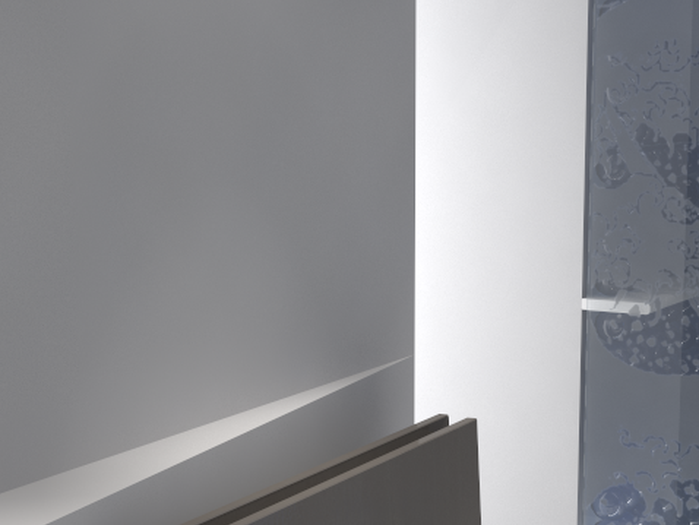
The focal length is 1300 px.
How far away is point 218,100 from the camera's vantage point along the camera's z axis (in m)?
2.09

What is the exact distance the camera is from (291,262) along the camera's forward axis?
7.58ft

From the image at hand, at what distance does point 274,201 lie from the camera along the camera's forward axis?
88.6 inches

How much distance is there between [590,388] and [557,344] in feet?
0.49

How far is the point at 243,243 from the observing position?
218 cm

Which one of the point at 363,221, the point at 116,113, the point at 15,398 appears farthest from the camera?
the point at 363,221

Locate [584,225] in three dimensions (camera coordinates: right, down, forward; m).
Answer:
(0.62, -0.10, 3.54)

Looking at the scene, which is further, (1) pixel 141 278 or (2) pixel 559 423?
(2) pixel 559 423

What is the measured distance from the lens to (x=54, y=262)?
1.78 metres

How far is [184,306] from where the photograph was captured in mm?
2046

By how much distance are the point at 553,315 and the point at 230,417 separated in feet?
5.36

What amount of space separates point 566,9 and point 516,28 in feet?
0.48

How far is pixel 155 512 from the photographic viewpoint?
1.82 m

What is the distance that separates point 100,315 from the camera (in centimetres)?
187

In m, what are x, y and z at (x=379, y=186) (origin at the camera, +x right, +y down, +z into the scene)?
(0.06, -0.15, 2.57)

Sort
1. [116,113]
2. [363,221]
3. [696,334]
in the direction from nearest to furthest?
[116,113], [363,221], [696,334]

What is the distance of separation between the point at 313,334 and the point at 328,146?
0.34 m

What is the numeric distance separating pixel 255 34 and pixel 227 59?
91 mm

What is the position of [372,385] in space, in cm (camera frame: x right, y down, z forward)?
(4, 24, 253)

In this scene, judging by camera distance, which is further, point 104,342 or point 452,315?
point 452,315

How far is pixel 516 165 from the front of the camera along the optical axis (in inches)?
142

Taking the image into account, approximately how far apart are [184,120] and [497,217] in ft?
5.82

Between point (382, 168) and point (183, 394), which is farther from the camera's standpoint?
point (382, 168)
